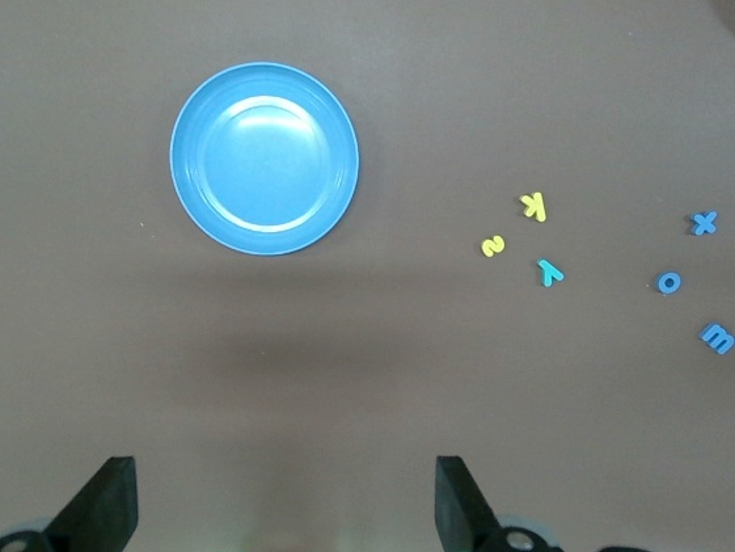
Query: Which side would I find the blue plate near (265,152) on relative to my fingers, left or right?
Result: Left
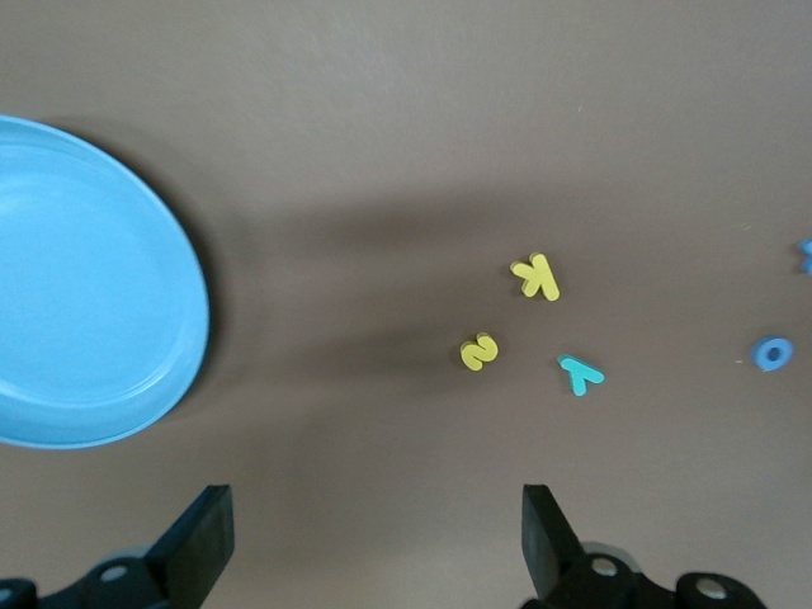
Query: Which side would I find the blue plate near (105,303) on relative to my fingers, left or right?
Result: Left
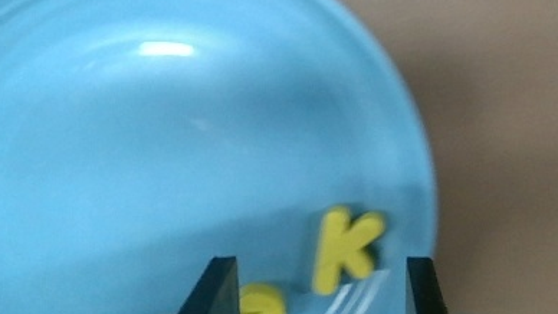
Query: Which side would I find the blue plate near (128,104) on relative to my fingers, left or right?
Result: Left
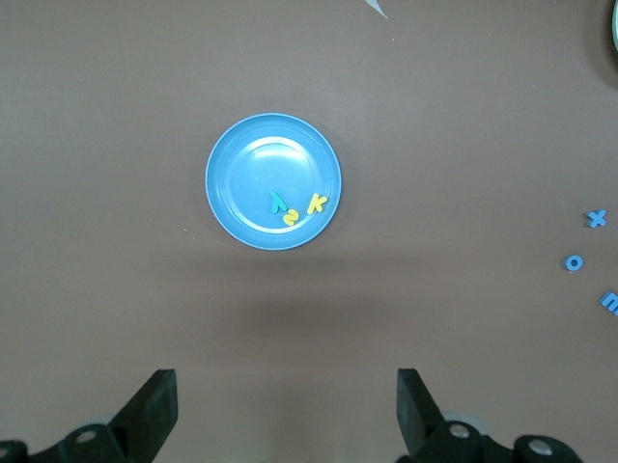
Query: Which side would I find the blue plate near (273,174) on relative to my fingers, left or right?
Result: Left
